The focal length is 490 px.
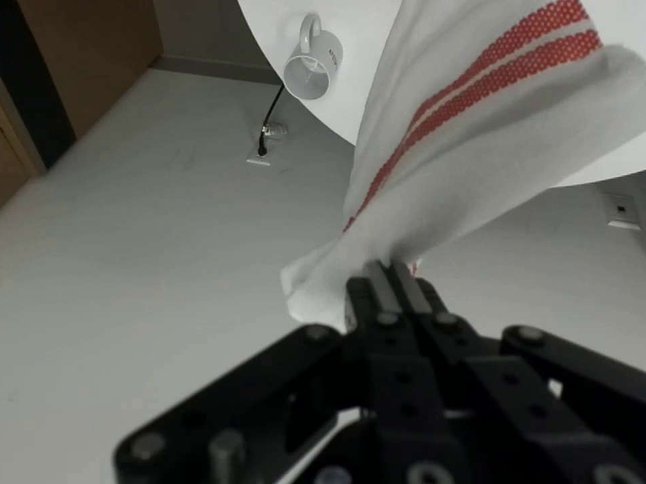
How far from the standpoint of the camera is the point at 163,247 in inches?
46.85

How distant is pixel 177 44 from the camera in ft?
6.06

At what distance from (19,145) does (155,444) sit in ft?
4.66

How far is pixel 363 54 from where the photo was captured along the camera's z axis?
2.801 feet

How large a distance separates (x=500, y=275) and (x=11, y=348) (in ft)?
3.48

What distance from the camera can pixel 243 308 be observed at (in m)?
1.06

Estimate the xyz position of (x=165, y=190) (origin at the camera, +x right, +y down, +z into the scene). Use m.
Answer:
(-0.434, -0.142, 1.332)

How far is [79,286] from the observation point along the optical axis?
1.11 metres

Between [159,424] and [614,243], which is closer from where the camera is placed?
[159,424]

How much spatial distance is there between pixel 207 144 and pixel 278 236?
0.46 metres

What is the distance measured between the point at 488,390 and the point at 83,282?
1177 millimetres

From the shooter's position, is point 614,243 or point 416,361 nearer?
point 416,361

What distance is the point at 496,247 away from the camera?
46.37 inches

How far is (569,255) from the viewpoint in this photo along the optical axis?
1.16 metres

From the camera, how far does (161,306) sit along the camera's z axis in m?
1.07

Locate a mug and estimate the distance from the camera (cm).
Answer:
(324, 56), 79.8 cm

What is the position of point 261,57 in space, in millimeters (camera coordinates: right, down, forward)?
(-226, -675, 1793)

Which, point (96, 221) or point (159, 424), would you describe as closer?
point (159, 424)
